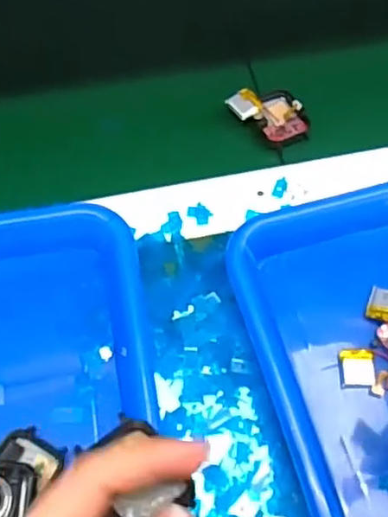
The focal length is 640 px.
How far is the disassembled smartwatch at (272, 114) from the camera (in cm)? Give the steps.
Edge pixels: (242, 88), (304, 139)
Physical span: about 5.6 cm
Apparent span = sqrt((304 - 242)^2 + (139 - 88)^2) = 80 px
Depth = focal length * physical span / apparent span = 640 * 5.6 / 80 = 44.8 cm
